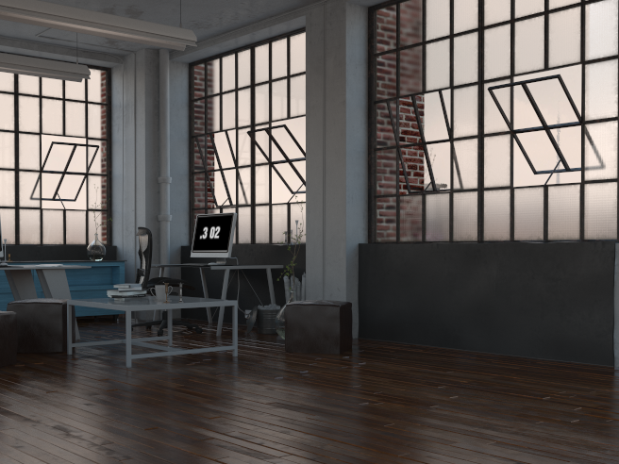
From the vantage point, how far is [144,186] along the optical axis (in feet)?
32.7

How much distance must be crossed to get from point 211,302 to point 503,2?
343cm

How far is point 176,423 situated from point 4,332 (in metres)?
2.46

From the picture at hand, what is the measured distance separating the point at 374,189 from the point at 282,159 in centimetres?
140

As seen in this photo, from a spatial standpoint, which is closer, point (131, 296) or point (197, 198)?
point (131, 296)

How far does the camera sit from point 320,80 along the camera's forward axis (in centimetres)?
821

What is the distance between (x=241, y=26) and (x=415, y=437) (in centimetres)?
632

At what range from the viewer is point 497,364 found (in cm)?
623

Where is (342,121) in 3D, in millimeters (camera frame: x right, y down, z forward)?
(302, -1044, 7988)

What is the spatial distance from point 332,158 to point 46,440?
4954 millimetres

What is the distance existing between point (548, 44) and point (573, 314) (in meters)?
2.12

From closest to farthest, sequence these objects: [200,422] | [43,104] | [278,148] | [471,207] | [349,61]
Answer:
[200,422], [471,207], [349,61], [278,148], [43,104]

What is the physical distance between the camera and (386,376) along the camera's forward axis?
18.3ft

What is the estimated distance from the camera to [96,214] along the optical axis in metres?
10.4

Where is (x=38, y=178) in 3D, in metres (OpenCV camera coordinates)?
(-3.27, -0.65, 9.92)

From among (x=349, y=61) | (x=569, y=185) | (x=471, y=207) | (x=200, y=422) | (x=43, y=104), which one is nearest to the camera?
(x=200, y=422)

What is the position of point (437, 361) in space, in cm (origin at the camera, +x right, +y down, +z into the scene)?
(96, 98, 637)

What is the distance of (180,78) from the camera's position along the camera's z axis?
10.3m

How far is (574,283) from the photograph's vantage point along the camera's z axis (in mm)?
6385

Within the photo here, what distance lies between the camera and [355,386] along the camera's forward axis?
5171 mm

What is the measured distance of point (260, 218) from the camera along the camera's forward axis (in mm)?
9381

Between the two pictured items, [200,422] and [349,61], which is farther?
[349,61]

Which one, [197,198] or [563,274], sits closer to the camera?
[563,274]
